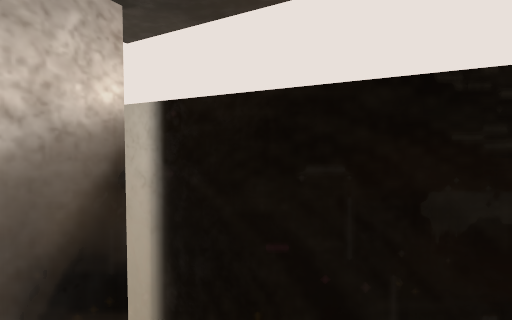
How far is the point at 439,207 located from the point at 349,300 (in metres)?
0.224

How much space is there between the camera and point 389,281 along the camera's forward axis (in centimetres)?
46.8

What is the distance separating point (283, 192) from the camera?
55.4cm

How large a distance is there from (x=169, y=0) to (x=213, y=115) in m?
0.330

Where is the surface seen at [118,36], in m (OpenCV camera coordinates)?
(-0.306, -0.275, 0.622)

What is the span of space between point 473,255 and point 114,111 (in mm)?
711

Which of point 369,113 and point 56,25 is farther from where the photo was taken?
point 56,25

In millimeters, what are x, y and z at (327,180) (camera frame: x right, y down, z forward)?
(131, 38, 511)

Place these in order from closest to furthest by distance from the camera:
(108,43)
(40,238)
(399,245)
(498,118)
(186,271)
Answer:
(498,118) → (399,245) → (40,238) → (108,43) → (186,271)

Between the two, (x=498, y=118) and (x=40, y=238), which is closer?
(x=498, y=118)

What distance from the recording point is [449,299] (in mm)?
428

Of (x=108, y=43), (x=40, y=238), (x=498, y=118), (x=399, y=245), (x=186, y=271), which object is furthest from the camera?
(x=186, y=271)

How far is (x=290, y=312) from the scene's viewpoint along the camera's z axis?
1.831 feet

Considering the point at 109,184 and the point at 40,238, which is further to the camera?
the point at 109,184

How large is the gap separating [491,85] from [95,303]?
0.812m

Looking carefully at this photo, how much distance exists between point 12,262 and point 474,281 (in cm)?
73.1

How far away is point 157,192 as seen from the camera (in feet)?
2.385

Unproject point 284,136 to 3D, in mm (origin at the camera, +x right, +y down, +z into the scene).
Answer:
(56, -46, 548)

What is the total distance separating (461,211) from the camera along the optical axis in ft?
1.366

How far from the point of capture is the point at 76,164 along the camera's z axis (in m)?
0.551

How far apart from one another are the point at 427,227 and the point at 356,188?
120 mm

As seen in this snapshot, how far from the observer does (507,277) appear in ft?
1.293

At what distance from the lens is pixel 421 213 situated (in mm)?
441
